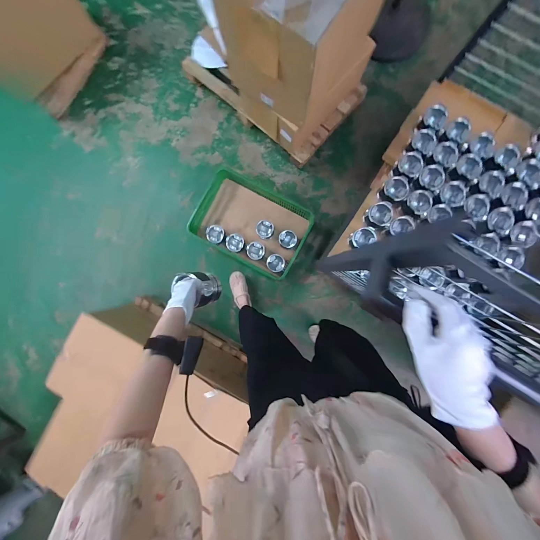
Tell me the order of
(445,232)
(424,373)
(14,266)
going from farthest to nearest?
1. (14,266)
2. (445,232)
3. (424,373)

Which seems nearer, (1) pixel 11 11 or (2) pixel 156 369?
(2) pixel 156 369

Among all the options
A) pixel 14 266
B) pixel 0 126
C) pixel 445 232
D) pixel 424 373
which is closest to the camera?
pixel 424 373

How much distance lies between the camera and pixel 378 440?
0.239m

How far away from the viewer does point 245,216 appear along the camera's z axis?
1.395 m

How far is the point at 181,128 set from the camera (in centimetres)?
141.7

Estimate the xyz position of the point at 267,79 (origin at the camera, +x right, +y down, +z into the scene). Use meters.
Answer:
(-0.012, -0.757, 0.911)

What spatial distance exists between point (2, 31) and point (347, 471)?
81.56 inches

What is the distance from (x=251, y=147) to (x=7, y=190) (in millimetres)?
1682

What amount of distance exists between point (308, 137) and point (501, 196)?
3.002 ft

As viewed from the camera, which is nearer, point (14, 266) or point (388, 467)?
point (388, 467)

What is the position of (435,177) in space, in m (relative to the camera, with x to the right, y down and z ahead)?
(0.682, -0.381, 0.948)

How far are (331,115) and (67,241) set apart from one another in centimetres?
178.0

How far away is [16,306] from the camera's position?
1512 mm

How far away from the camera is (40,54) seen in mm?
1211

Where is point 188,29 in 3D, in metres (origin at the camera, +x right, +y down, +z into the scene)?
(-0.502, -1.477, 1.407)

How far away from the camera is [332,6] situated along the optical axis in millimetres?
820

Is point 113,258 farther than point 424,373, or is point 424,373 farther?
point 113,258

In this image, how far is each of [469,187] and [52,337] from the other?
7.930 feet

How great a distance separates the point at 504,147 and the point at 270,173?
1.062 m

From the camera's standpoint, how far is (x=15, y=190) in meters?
1.552

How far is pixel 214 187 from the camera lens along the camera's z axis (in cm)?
128.8

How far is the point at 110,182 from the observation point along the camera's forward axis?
4.666 ft
